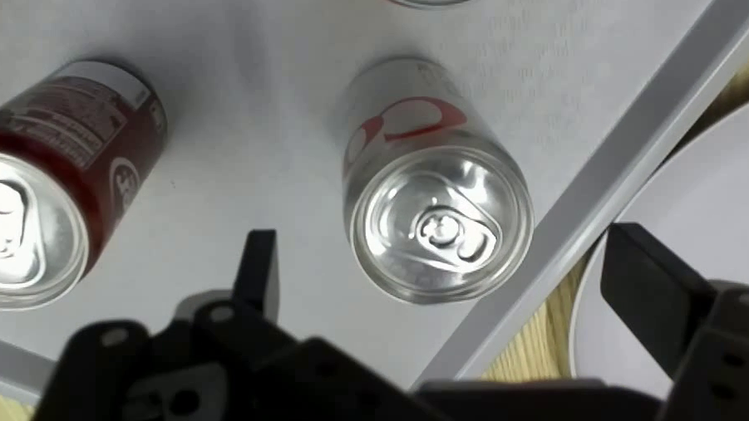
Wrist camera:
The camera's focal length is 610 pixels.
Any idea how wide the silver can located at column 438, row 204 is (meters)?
It's about 0.050 meters across.

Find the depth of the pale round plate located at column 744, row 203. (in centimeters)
Roughly 29.3 centimeters from the viewpoint.

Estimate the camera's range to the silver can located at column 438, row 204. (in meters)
Its depth is about 0.176 meters.

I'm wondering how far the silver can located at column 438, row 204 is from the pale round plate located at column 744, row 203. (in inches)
approx 8.1 inches

